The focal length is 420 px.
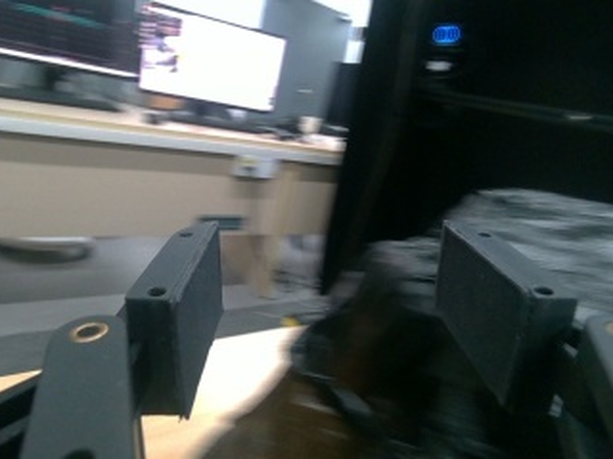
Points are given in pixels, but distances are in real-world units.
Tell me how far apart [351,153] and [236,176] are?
467 millimetres

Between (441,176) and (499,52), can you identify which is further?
(441,176)

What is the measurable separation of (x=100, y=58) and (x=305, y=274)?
4.694ft

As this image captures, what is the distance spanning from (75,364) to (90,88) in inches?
76.19

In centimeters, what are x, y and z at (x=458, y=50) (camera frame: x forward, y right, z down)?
(150.8, 54.4, -64.3)

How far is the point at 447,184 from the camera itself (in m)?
1.608

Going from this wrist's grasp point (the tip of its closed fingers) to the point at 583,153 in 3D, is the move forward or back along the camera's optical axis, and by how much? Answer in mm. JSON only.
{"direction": "forward", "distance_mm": 1095}

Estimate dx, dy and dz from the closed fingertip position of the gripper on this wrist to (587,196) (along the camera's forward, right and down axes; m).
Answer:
(1.105, 0.797, -0.104)

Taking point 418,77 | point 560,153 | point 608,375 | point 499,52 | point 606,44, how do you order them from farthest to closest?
point 418,77, point 499,52, point 560,153, point 606,44, point 608,375

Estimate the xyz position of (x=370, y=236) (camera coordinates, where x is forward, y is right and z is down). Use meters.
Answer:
(1.725, 0.260, 0.027)

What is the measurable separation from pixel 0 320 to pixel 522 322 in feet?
5.745

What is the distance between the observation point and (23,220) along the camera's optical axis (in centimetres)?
132.2

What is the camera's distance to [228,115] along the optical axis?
1985 millimetres

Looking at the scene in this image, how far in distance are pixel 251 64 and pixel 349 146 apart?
68.4 cm

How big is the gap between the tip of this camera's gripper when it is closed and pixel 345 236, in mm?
1669

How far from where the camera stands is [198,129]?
163.4 centimetres

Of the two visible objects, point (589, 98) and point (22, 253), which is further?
point (22, 253)

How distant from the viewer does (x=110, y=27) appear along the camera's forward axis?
1.566m

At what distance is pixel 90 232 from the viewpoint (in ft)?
4.772

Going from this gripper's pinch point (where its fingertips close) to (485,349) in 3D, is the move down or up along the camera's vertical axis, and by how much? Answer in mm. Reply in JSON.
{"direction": "down", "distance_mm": 18}

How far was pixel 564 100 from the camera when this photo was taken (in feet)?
4.065

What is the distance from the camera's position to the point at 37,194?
1310mm

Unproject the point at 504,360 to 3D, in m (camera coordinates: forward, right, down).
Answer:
(0.083, 0.039, 0.026)

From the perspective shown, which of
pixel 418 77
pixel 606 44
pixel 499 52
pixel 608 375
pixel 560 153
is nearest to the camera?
pixel 608 375

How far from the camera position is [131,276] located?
187.4 centimetres

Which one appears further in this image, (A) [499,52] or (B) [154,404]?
(A) [499,52]

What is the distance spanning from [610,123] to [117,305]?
5.742 feet
